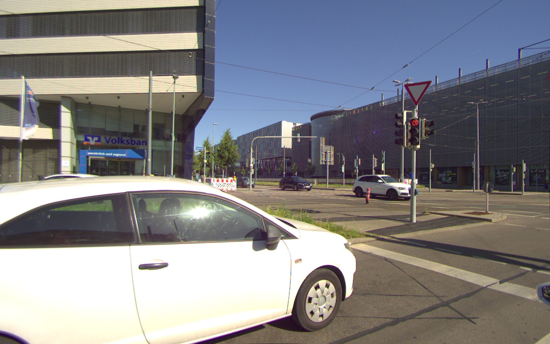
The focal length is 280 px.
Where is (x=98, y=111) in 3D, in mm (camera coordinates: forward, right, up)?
(30018, -18984, 6436)

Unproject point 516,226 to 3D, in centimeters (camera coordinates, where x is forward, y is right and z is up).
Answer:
(829, 703, -149)

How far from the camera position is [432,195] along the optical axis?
20.9 meters

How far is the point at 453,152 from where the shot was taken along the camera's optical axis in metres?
62.7

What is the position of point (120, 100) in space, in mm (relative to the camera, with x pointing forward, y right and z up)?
(28467, -15814, 7153)

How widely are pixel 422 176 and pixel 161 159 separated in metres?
60.7

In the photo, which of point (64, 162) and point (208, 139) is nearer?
point (64, 162)

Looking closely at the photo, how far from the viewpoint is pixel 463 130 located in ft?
199

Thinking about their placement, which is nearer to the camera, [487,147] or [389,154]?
[487,147]

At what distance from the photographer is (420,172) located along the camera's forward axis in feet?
230

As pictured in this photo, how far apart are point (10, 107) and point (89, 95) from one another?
7.88 meters

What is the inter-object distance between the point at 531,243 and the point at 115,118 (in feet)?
113

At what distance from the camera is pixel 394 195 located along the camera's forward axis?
1991 cm

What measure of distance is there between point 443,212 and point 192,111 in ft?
93.8

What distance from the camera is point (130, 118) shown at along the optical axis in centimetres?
3148

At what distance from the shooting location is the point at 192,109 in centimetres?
3212

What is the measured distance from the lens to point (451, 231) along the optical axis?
746 cm

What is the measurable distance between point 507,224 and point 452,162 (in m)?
62.9

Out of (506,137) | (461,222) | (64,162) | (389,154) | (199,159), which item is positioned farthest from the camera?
(389,154)

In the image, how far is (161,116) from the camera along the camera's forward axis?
108 feet

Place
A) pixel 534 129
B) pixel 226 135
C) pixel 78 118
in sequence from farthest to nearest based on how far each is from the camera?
pixel 534 129 → pixel 226 135 → pixel 78 118

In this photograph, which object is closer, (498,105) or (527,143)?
(527,143)

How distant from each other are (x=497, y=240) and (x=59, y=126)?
35.4 metres
